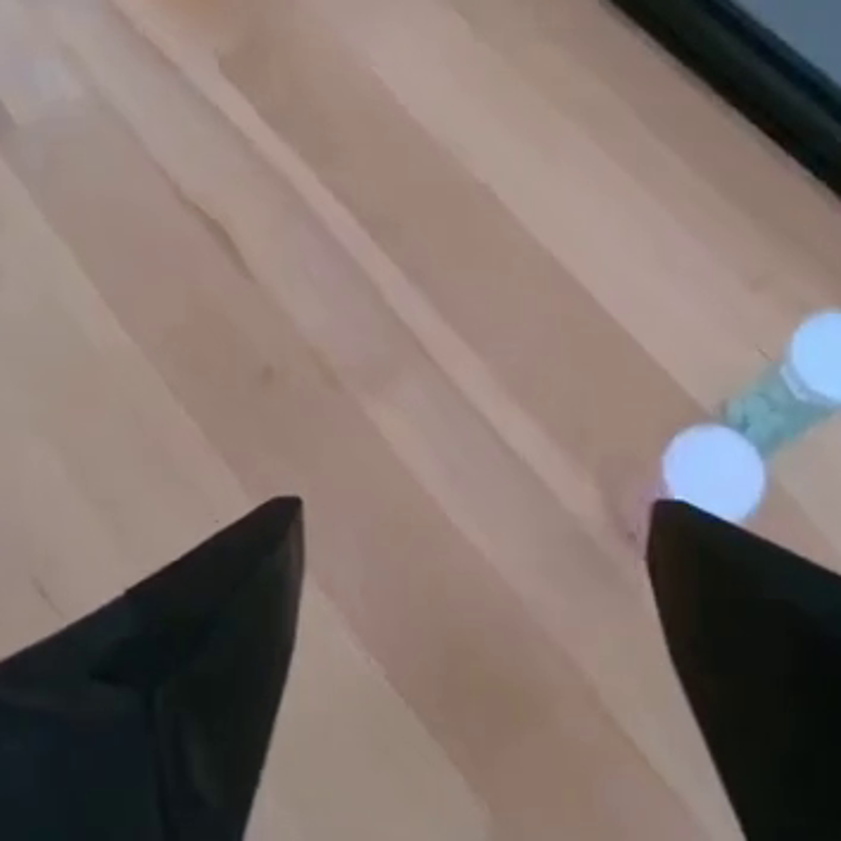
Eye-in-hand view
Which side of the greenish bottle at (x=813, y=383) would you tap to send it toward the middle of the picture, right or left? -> right
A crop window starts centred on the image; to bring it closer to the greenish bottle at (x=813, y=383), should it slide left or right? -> right
